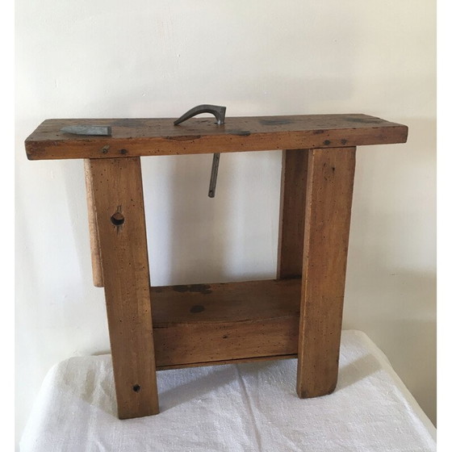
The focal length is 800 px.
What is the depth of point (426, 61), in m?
1.611
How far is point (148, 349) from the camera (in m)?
1.404
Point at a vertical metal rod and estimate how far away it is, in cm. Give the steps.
Location: (214, 174)
Endpoints: (211, 197), (216, 152)
Span in the image = sqrt((216 - 211)**2 + (197 - 152)**2) = 45 px
True span ~ 8.0 cm
Distance = focal length * true span / span in the image = 800 * 8.0 / 45 = 142.2 cm
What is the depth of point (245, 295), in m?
1.558
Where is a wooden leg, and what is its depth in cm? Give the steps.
Location: (126, 281)
Endpoints: (114, 160), (138, 414)
Span in the image = sqrt((138 - 114)**2 + (414 - 160)**2) = 255 px
True span ~ 43.2 cm
Distance = focal length * true span / span in the image = 800 * 43.2 / 255 = 135.5 cm
